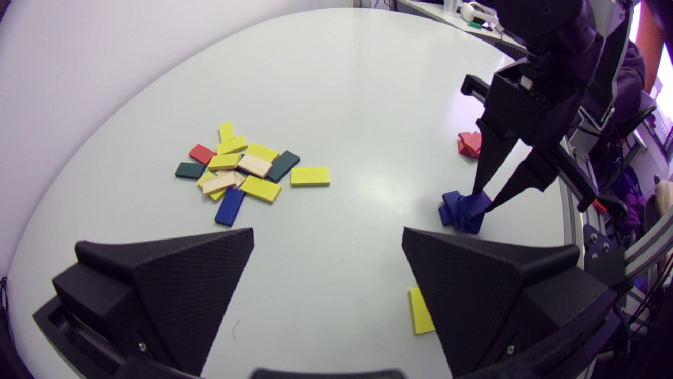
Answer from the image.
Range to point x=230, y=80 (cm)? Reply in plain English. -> I'd estimate 41.6 cm.
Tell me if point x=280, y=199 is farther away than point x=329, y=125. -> No
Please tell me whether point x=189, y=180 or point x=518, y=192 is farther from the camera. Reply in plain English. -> That would be point x=189, y=180.
